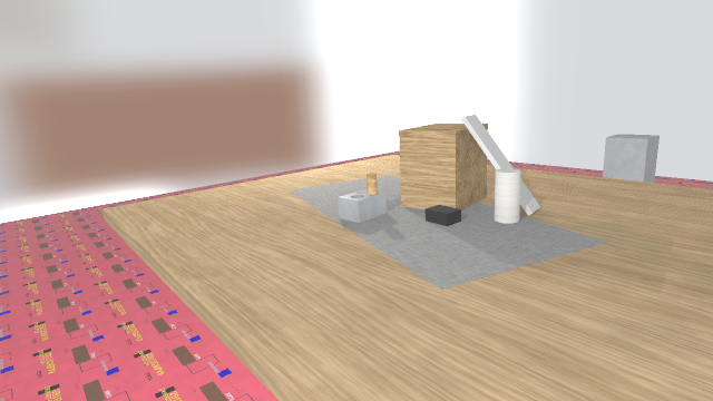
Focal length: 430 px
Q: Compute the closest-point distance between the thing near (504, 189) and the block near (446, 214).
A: 2 inches.
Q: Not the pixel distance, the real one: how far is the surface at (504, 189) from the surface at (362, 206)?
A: 9 inches.
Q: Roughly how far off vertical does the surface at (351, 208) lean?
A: 0°.
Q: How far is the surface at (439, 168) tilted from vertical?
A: 0°.
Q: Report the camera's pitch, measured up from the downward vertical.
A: 76°.
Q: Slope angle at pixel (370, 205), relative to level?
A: 90°.
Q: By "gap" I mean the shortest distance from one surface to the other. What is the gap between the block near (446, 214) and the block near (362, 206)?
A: 3 inches.
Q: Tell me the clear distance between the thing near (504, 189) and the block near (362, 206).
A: 7 inches.
